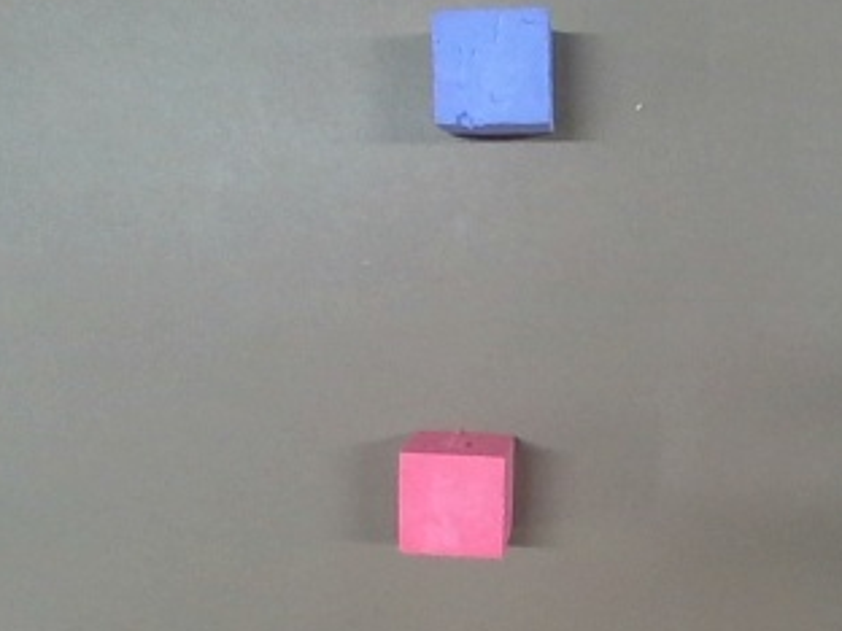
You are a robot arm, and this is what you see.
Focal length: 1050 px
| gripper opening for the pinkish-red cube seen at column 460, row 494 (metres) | 0.065 |
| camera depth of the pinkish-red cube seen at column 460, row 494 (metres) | 0.586 |
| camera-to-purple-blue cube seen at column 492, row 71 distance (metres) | 0.549 |
